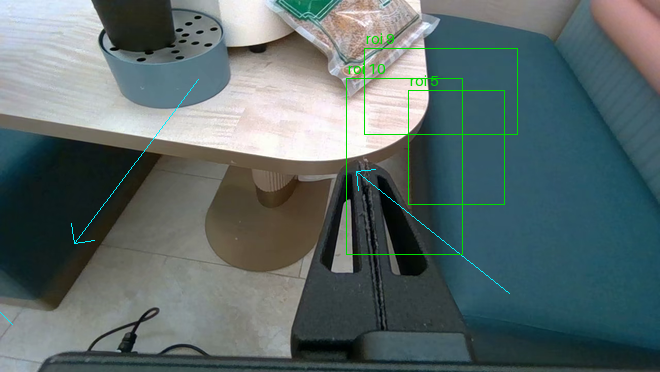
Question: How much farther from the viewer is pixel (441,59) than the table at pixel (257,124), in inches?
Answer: ~28.5in.

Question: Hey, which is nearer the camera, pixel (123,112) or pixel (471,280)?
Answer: Pixel (123,112).

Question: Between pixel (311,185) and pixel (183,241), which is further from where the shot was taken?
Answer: Pixel (311,185).

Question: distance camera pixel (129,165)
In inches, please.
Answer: ~41.9in.

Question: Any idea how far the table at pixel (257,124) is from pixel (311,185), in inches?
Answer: ~38.0in.

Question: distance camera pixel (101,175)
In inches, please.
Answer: ~36.9in.

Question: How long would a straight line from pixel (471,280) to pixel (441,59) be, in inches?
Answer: ~29.9in.

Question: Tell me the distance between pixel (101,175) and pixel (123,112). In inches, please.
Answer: ~29.5in.

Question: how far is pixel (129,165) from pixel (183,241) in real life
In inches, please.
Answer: ~11.9in.

